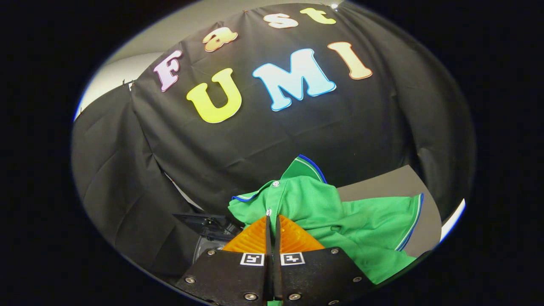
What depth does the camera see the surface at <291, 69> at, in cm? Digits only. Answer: 56.2
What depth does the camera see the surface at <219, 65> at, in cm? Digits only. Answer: 56.7
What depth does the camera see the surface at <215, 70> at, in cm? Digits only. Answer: 58.3
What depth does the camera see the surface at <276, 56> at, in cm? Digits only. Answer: 52.8
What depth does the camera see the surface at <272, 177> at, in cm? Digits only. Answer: 89.3
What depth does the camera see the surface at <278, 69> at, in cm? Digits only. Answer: 57.0
